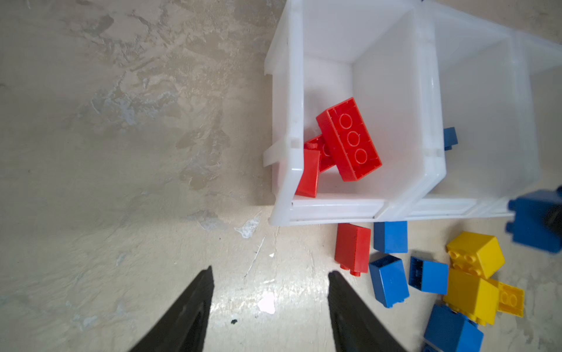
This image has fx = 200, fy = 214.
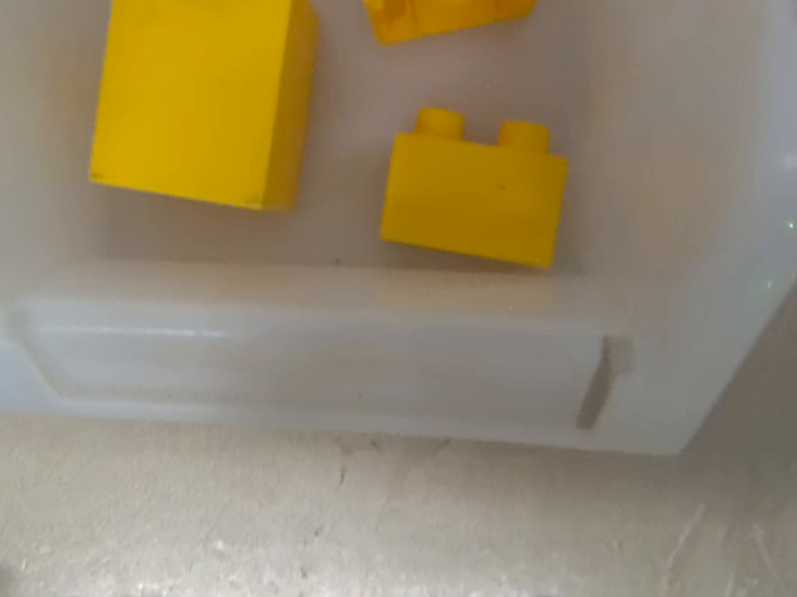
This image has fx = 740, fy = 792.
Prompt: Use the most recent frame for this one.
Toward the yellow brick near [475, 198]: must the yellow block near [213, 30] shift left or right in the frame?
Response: right

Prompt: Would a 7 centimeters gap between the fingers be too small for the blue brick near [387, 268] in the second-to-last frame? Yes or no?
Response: No

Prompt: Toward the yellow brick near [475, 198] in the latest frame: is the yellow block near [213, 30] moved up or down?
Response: down

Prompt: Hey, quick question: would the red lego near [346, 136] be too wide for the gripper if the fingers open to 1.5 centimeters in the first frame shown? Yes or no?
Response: Yes

